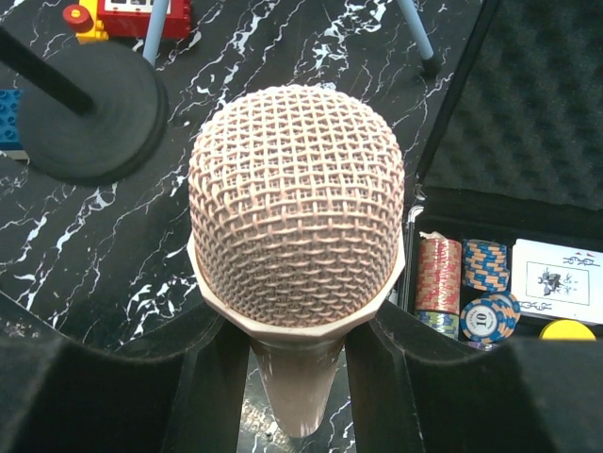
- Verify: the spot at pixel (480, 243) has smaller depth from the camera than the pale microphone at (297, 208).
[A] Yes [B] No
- [B] No
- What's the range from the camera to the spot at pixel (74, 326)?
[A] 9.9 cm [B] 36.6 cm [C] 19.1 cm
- [B] 36.6 cm
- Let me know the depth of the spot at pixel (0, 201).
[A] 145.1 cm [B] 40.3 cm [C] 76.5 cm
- [B] 40.3 cm
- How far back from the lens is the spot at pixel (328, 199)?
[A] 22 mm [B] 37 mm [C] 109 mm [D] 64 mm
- [D] 64 mm
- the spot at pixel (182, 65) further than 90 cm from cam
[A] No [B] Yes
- [A] No
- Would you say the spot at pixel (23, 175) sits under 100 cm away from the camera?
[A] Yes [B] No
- [A] Yes
